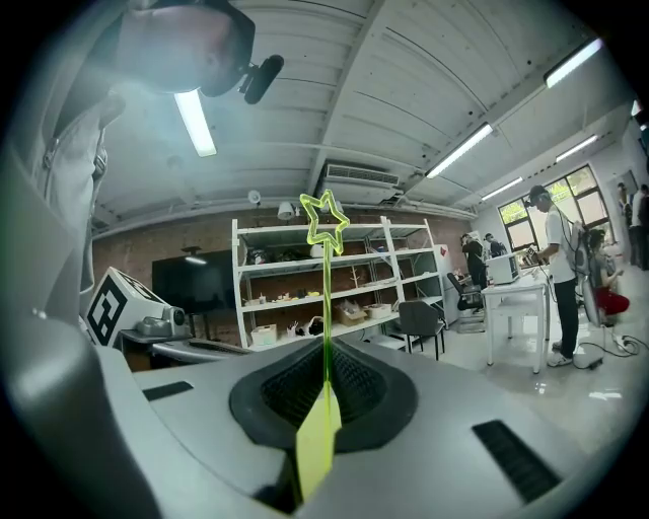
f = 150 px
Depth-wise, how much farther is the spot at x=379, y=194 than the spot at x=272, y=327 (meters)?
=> About 1.01 m further away.
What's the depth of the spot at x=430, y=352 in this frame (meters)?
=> 1.76 m from the camera.
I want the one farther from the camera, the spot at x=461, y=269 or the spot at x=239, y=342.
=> That's the spot at x=461, y=269.
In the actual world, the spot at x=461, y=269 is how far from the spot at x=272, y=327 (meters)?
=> That's roughly 5.34 m.
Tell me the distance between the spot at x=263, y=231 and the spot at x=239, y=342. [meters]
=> Best guess: 1.70 m.
